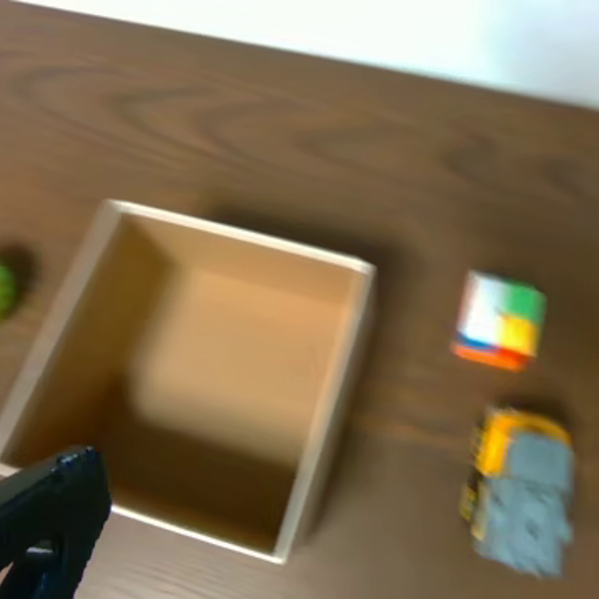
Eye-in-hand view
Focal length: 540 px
### Tell me whether the box seen at (185, 373) is left or right of the end effector.
left

### Tell me how much farther the gripper must advance to line up with the colour cube seen at (503, 306). (Unit: millimetres)
281

### How far left/right must the TCP travel to sit in line with the colour cube seen at (503, 306), in millimetres? Positive means right.
104

### How far ahead, along the approach direction, is the box seen at (185, 373) from the gripper fingers, in millimetres?
295

